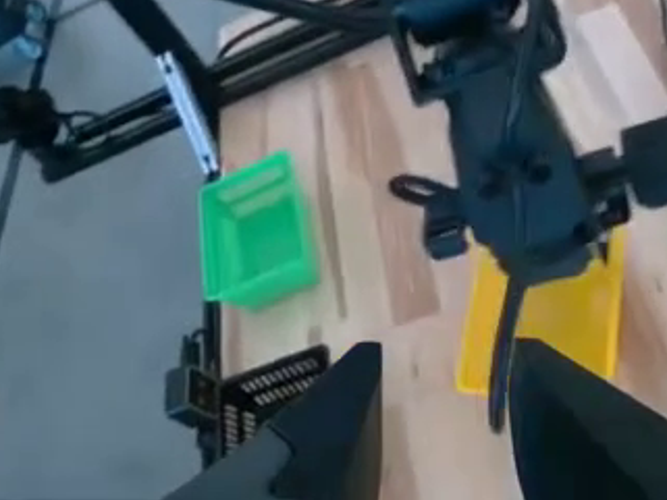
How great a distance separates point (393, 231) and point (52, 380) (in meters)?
1.900

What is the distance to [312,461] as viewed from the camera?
64 millimetres

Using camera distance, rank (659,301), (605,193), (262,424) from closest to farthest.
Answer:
(605,193)
(659,301)
(262,424)

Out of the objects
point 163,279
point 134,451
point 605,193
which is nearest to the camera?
point 605,193

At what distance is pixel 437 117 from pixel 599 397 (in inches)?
27.14

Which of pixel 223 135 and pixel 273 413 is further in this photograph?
pixel 223 135

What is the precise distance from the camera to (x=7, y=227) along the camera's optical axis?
287.2 centimetres

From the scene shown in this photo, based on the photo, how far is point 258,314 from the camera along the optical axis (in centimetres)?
71.0

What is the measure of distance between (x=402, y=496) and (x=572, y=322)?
0.198 meters

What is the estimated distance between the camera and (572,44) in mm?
708

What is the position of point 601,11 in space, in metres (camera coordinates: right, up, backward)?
(0.295, 0.263, -0.714)

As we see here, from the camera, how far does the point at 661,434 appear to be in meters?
0.068

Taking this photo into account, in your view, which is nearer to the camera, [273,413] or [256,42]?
[273,413]

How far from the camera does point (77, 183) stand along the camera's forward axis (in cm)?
280.9

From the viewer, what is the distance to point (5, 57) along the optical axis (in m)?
3.736

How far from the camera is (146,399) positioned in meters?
2.026

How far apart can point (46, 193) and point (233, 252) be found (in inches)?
94.18

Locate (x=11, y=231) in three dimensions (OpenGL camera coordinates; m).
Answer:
(-1.313, 0.077, -2.838)

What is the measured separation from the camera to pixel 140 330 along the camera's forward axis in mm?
2190

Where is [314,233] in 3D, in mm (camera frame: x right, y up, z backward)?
(-18, 18, -733)

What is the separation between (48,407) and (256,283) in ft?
5.893

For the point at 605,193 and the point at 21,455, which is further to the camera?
the point at 21,455
